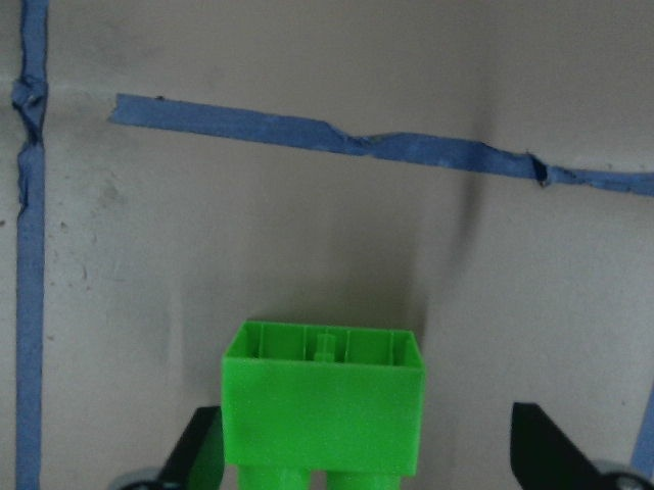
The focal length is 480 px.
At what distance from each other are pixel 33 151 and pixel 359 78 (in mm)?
118

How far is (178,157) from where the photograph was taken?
0.17 metres

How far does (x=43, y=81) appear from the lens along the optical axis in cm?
16.4

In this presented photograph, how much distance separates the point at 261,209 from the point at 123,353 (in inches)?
3.06

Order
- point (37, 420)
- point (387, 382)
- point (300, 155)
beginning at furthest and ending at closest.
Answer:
point (37, 420) > point (300, 155) > point (387, 382)

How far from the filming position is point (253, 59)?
6.33 inches

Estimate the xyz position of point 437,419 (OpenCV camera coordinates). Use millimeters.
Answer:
(42, 67, 183)

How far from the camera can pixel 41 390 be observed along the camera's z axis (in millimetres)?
185

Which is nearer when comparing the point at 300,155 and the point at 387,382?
the point at 387,382

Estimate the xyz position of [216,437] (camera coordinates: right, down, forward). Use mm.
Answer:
(-33, 56, 139)

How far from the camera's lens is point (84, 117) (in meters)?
0.17

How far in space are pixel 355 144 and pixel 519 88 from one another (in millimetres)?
58

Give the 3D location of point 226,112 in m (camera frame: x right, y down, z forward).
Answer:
(-0.035, -0.046, 0.164)

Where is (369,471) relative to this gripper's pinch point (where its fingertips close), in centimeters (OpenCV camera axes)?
(0.1, 1.4, -0.9)

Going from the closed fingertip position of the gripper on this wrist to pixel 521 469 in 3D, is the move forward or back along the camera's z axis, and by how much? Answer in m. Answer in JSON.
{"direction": "back", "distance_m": 0.022}

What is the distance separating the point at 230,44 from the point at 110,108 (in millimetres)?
47

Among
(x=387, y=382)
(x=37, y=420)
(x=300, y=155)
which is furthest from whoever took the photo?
(x=37, y=420)

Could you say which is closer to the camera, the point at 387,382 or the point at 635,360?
the point at 387,382

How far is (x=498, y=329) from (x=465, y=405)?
1.29 inches

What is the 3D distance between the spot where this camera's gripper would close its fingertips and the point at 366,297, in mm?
41

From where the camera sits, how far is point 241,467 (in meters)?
0.15

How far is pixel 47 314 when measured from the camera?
18.0 cm

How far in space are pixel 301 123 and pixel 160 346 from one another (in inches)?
3.89

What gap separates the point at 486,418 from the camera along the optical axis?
0.18m

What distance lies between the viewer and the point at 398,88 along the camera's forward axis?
0.16 m

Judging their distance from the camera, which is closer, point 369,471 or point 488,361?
point 369,471

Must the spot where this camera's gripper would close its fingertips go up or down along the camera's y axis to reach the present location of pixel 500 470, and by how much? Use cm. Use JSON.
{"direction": "down", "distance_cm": 3.1}
